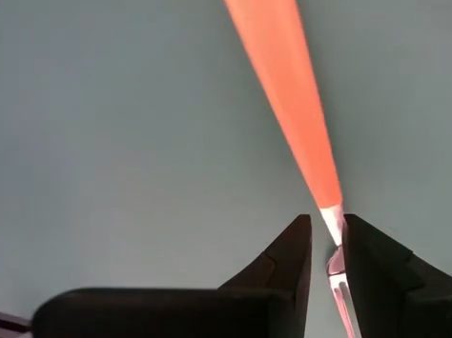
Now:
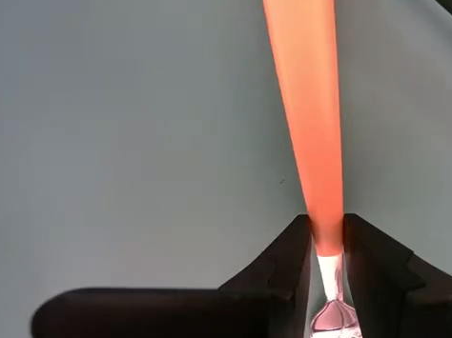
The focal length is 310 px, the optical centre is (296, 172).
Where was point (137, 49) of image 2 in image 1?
out of view
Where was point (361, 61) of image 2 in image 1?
out of view
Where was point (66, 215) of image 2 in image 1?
[100, 154]
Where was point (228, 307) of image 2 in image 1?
on the gripper
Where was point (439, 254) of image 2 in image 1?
out of view
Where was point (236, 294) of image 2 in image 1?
on the gripper
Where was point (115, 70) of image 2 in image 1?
out of view
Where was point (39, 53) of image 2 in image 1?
out of view
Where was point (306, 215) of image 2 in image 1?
on the gripper
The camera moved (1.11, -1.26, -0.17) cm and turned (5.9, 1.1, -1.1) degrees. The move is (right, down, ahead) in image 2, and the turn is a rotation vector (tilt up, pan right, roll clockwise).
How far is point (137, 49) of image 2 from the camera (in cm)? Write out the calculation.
Match in image 1: out of view, so can't triangulate
Depth ≈ 9.6 cm
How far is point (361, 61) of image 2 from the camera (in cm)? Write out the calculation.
Match in image 1: out of view, so can't triangulate
Depth ≈ 10.0 cm
